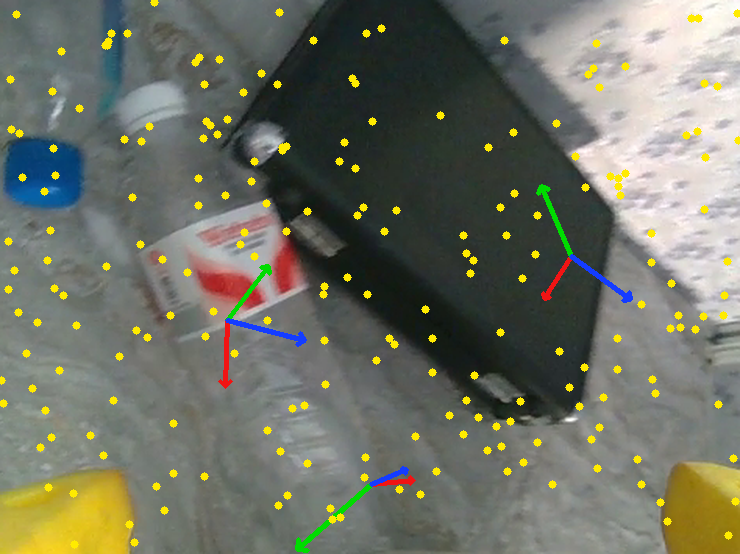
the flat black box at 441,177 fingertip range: 309 mm
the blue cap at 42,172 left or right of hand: left
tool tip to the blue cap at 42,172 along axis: 178 mm
